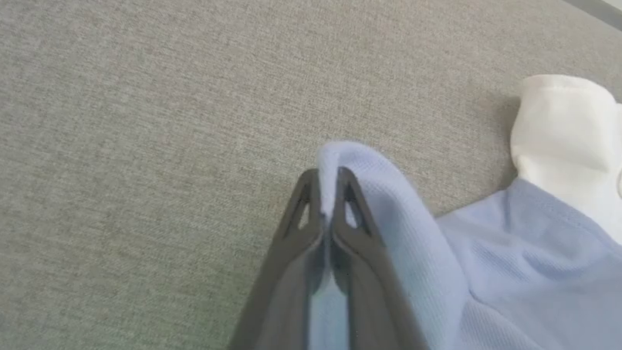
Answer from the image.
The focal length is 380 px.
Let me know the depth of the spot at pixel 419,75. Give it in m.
0.20 m.
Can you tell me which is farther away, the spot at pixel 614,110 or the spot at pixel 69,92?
The spot at pixel 614,110.
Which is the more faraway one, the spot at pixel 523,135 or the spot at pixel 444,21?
The spot at pixel 444,21.
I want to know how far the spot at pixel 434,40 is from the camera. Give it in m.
0.22 m.
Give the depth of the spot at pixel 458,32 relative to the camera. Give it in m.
0.23 m.
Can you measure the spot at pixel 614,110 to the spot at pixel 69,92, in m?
0.25 m.
